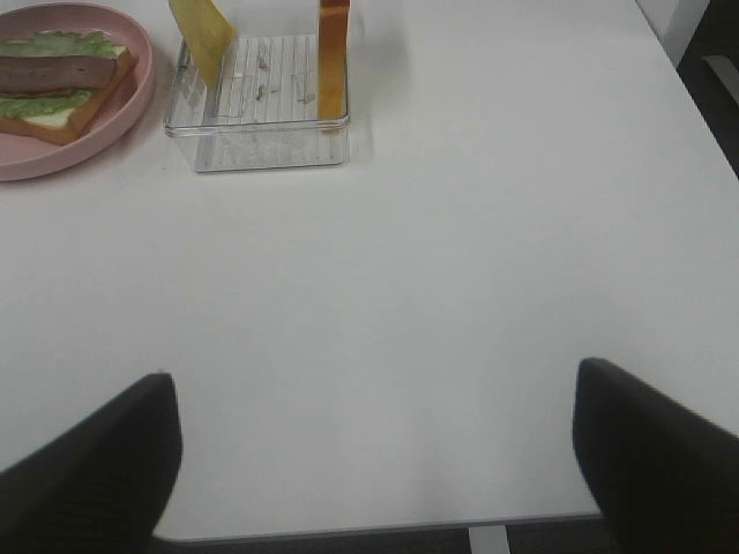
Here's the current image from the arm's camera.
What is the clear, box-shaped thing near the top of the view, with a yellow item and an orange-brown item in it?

A clear plastic container

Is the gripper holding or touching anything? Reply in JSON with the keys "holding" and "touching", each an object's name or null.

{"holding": null, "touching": null}

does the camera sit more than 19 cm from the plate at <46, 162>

yes

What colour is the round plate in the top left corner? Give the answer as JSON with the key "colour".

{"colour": "pink"}

